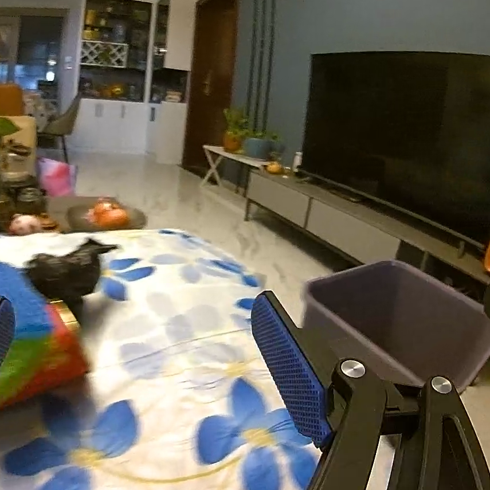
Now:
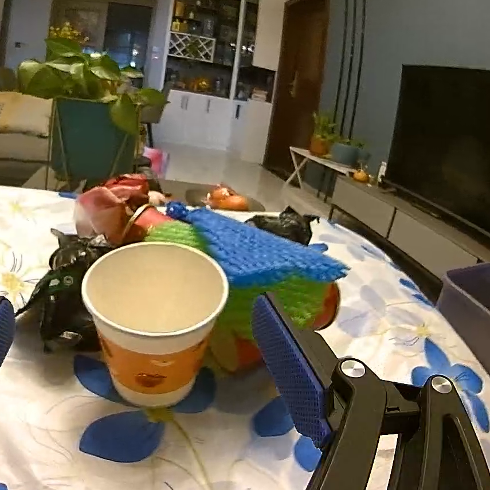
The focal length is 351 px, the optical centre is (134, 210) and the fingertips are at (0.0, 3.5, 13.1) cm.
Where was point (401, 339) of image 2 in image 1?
[198, 382]
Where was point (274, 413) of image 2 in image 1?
[32, 453]
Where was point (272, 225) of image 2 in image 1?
[45, 266]
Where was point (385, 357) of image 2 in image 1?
[171, 403]
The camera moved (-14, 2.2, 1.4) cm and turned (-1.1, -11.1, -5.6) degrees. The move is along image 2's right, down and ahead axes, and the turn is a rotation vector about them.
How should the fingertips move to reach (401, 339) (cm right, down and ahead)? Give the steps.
In image 1: (198, 382)
Lens distortion: too large to triangulate
Depth by eye ≈ 21.1 cm
Right of the camera ≈ 22.0 cm
Down from the camera ≈ 10.7 cm
From the fingertips = (right, down, depth) - fingertips = (22.0, 10.7, 21.1) - (0.0, 3.5, 13.1) = (22.0, 7.2, 8.0) cm
Would closing now pinch that exact spot? no
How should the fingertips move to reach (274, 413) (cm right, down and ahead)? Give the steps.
In image 1: (32, 453)
Lens distortion: too large to triangulate
Depth by eye ≈ 18.3 cm
Right of the camera ≈ 9.0 cm
Down from the camera ≈ 13.0 cm
From the fingertips = (right, down, depth) - fingertips = (9.0, 13.0, 18.3) - (0.0, 3.5, 13.1) = (9.0, 9.5, 5.2) cm
Would closing now pinch that exact spot? no
